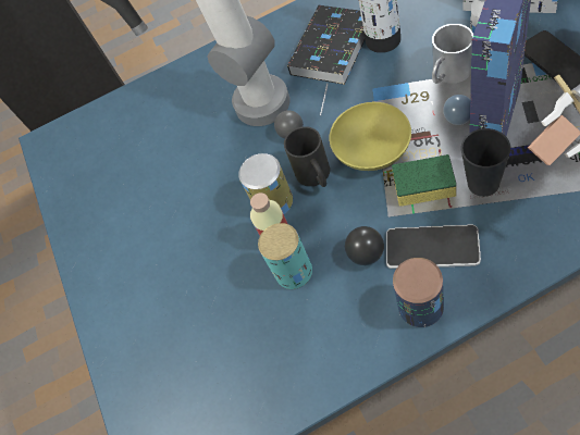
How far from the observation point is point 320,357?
1.029 metres

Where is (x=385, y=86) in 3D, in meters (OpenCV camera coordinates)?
(0.195, -0.266, 1.279)

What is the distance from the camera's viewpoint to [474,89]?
3.218ft

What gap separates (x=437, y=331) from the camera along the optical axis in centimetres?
100.5

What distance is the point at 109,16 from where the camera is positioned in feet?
8.335

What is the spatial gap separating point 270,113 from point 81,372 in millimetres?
973

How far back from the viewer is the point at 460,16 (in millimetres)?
1330

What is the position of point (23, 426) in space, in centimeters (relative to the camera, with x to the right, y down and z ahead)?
(-70.2, 55.3, 174.9)

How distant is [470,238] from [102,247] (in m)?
0.681

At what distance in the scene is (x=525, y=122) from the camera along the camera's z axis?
116.2 centimetres

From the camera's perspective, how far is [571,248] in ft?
3.351

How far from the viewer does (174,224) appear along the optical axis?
1.224m

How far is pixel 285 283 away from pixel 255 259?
0.095 meters

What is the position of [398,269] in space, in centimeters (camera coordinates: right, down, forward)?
(16.4, 7.8, 95.4)

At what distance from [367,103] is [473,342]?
0.719 meters

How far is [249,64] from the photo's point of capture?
115.7 centimetres
